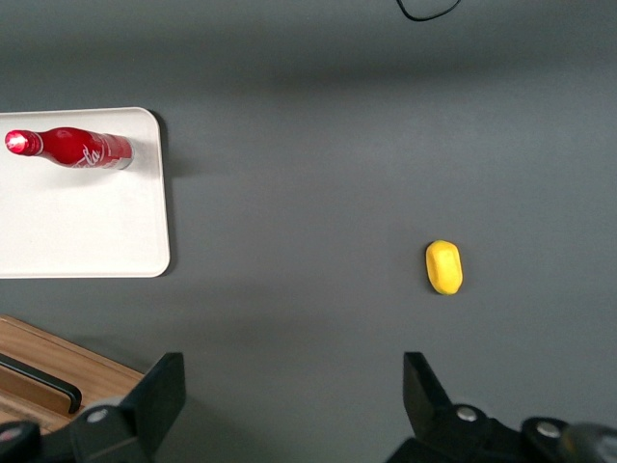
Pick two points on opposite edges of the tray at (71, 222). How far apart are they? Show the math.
Real size ≈ 26.6 cm
Edges: (84, 110), (84, 277)
Size in pixels = 277 - 110 = 167 px
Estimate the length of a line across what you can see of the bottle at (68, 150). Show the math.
Real size ≈ 4.8 cm
Edges: (68, 166), (69, 127)
Size in pixels = √((69 - 68)² + (166 - 127)²) = 39 px
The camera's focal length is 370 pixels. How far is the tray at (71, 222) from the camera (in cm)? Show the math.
Distance = focal length · real size / size in pixels = 370 · 26.6 / 167 = 58.9 cm
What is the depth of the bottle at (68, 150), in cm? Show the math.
Distance = focal length · real size / size in pixels = 370 · 4.8 / 39 = 45.5 cm
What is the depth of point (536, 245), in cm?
56.0
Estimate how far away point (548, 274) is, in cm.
56.5
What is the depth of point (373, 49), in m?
0.535
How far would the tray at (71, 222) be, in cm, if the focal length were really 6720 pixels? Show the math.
Distance = focal length · real size / size in pixels = 6720 · 26.6 / 167 = 1070.4 cm
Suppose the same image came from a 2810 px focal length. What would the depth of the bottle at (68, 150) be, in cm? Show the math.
Distance = focal length · real size / size in pixels = 2810 · 4.8 / 39 = 345.8 cm
